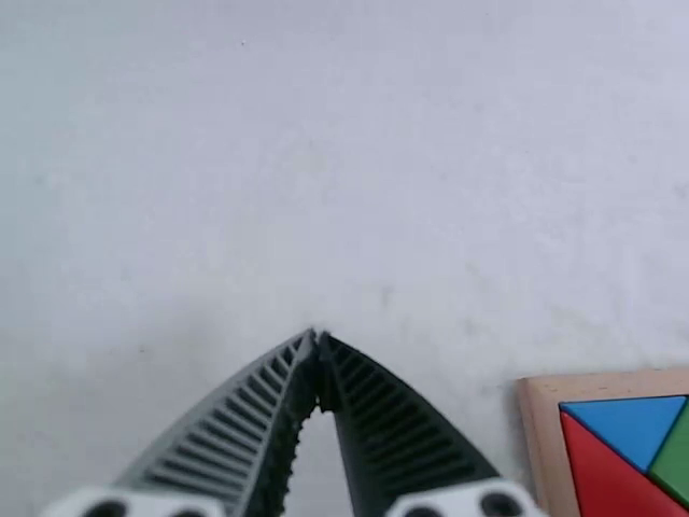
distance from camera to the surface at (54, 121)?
Roughly 8.2 inches from the viewpoint.
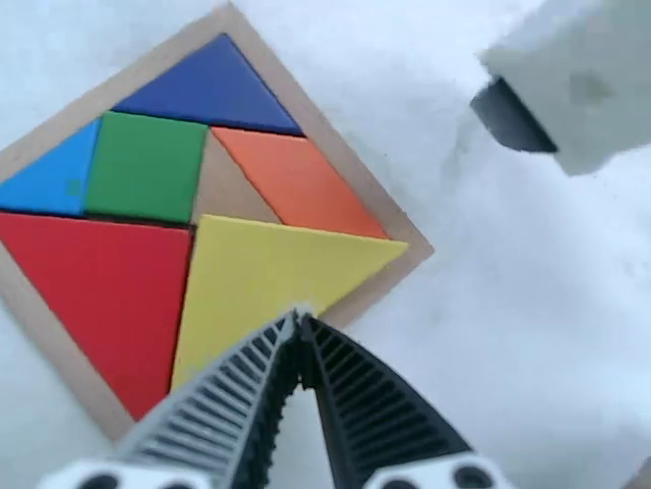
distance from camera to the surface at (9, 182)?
Roughly 6.1 inches from the viewpoint.
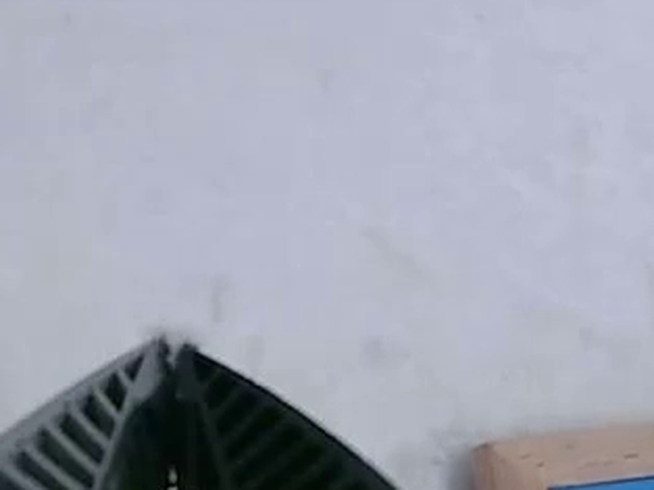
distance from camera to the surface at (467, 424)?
Roughly 7.4 inches from the viewpoint.
